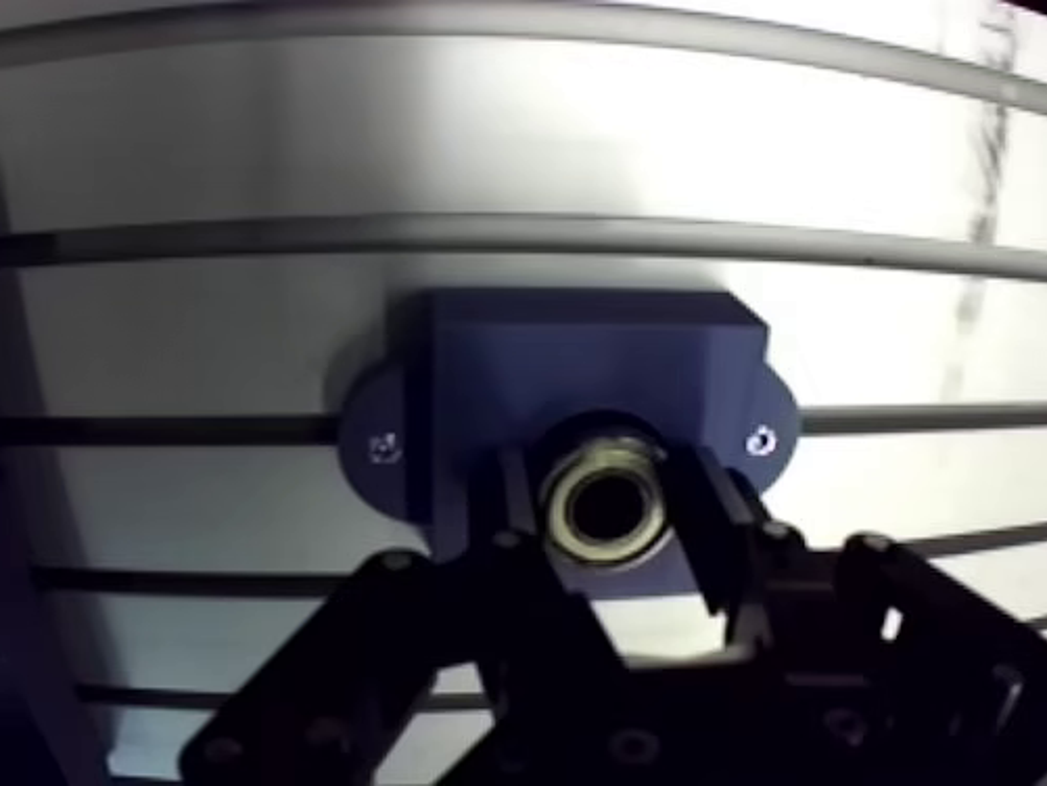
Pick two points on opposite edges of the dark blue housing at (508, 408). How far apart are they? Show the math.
Real span: about 10.1 cm
Opposite edges: (341, 445), (763, 354)
Span in the image = sqrt((763 - 341)^2 + (445 - 354)^2) = 432 px
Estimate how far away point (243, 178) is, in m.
0.170
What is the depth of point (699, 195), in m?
0.179
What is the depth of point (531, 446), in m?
0.178
